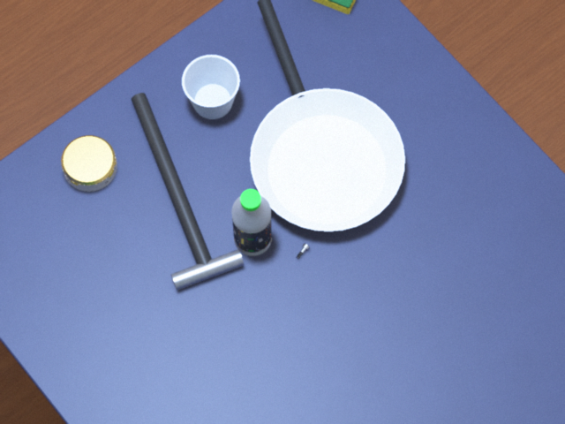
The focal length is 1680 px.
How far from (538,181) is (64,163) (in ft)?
2.433

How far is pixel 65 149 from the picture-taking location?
2629mm

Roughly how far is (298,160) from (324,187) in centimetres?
6.1

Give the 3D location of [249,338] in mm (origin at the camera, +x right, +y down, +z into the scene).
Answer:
(-50, 192, 2553)

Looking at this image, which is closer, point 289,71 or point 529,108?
point 289,71

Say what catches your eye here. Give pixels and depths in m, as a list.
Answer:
- hammer [182, 206]: 2.604 m
- pan [324, 151]: 2.661 m

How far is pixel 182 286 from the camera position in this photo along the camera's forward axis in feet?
8.417

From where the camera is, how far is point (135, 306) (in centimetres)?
257.2

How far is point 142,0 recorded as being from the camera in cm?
344.8

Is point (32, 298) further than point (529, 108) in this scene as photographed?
No

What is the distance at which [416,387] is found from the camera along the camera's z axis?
8.284 ft

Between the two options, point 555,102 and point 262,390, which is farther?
point 555,102

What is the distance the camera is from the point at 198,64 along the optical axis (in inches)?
104.33

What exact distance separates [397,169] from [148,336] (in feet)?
1.524

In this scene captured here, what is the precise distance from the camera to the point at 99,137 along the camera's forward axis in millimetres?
2639

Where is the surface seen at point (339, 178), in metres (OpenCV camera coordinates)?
(0.089, -0.052, 2.643)

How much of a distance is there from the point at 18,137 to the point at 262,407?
1.056 meters

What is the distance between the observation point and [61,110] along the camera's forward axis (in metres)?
3.358
